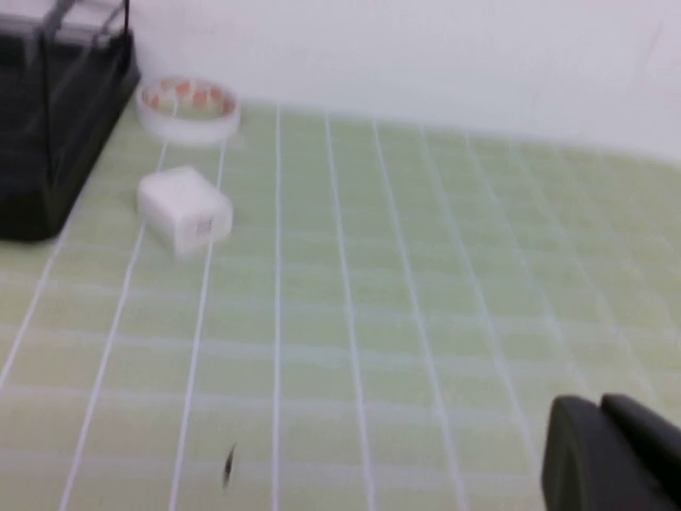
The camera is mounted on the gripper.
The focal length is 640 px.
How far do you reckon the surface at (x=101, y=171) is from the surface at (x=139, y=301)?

About 0.150 m.

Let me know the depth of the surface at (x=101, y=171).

Roughly 0.499 m from the viewpoint.

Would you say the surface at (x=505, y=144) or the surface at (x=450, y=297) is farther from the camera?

The surface at (x=505, y=144), by depth.

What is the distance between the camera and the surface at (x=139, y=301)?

Somewhere near 0.400 m.

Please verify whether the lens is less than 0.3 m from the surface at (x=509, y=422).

No.

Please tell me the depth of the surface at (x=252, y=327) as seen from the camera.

Depth: 0.400 m.

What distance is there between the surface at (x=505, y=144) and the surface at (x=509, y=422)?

I'd say 0.366 m.

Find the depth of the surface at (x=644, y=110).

Estimated at 0.676 m.

